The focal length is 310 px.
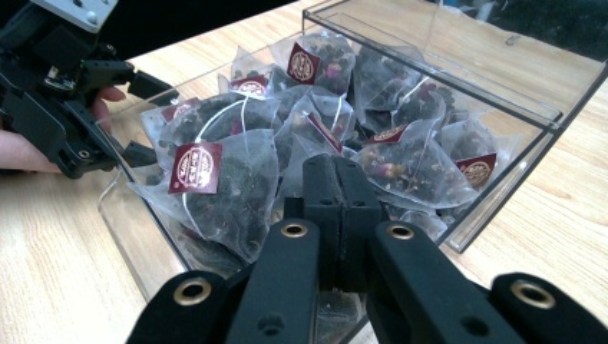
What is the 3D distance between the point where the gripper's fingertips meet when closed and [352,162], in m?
0.02

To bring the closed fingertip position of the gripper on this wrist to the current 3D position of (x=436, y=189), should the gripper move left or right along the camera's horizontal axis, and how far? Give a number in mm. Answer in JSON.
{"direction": "right", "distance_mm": 45}

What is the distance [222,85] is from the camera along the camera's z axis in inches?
6.52

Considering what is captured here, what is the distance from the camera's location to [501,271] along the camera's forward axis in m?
0.20

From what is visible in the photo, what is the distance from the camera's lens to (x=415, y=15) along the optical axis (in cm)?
29.1

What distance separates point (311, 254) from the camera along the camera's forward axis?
0.07m

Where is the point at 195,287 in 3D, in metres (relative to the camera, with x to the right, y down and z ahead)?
(-0.021, 0.022, 0.059)

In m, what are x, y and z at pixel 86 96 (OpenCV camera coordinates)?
(-0.163, -0.056, 0.232)

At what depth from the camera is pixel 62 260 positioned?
20.5 centimetres

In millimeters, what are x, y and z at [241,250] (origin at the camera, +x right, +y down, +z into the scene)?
(-22, 28, 109)

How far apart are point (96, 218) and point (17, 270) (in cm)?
5.2

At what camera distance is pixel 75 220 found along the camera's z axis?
0.738ft

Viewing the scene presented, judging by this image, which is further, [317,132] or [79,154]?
[79,154]

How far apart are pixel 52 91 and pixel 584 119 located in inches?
17.32

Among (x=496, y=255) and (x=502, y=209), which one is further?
(x=502, y=209)

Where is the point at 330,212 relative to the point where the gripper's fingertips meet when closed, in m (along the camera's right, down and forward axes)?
(-0.002, 0.004, -0.032)

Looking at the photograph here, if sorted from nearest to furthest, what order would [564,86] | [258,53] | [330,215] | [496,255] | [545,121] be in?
[330,215] < [545,121] < [258,53] < [496,255] < [564,86]

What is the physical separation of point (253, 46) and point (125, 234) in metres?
0.27

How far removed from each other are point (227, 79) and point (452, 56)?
0.880 ft

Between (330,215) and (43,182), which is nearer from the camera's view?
(330,215)

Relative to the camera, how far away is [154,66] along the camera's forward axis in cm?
35.5

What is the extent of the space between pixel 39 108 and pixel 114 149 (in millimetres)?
45

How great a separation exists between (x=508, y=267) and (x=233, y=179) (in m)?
0.19

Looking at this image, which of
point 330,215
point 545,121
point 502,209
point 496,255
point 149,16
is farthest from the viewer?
point 149,16

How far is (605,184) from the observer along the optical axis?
246mm

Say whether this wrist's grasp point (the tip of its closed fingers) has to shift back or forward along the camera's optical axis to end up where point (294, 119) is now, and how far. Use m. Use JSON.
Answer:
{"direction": "forward", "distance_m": 0.027}

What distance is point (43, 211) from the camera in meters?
0.23
